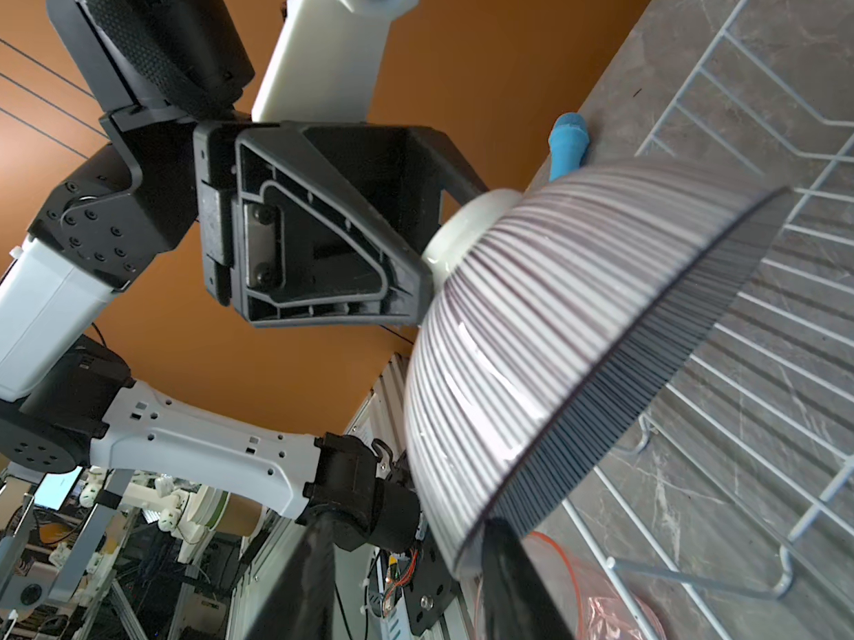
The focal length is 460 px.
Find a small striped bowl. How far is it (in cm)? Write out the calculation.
Pixel: (598, 282)
Endpoints: (417, 489), (697, 169)
Size in pixels = sqrt((697 - 417)**2 + (489 - 169)**2) = 425 px
Physical size ~ 8.1 cm
Distance = focal length * physical size / size in pixels = 460 * 8.1 / 425 = 8.8 cm
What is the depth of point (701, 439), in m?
0.32
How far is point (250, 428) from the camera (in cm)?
45.9
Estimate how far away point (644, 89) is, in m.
0.56
